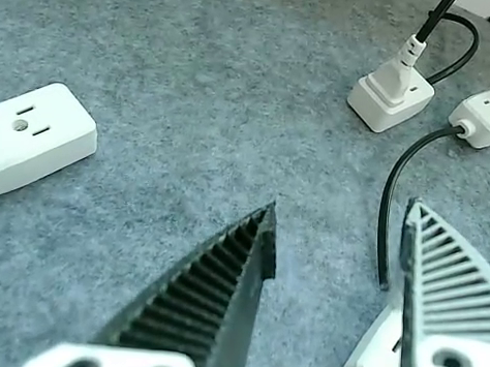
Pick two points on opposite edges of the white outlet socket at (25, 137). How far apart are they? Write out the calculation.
Actual size ≈ 3.4 cm
Endpoints: (11, 99), (40, 178)
Size in pixels = √((40 - 11)² + (178 - 99)²) = 84 px
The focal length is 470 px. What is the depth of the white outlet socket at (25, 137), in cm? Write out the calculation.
Distance from the camera = focal length × actual size / size in pixels = 470 × 3.4 / 84 = 19.0 cm
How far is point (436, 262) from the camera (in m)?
0.111
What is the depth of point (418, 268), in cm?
11.1
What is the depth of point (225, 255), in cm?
10.9
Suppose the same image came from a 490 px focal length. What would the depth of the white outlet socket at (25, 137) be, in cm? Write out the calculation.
Distance from the camera = focal length × actual size / size in pixels = 490 × 3.4 / 84 = 19.8 cm
